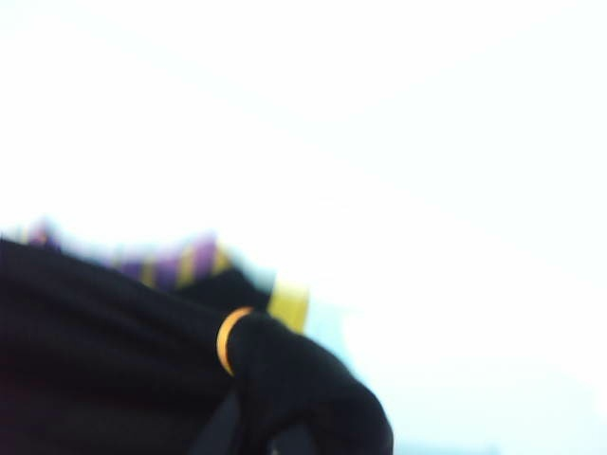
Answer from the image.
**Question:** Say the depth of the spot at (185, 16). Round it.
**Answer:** roughly 39 cm

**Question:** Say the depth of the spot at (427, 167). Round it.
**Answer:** roughly 26 cm

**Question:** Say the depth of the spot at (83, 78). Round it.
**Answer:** roughly 41 cm

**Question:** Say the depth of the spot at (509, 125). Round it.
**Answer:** roughly 25 cm

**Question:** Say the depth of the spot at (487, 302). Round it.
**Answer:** roughly 22 cm

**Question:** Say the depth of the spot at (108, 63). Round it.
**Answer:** roughly 41 cm

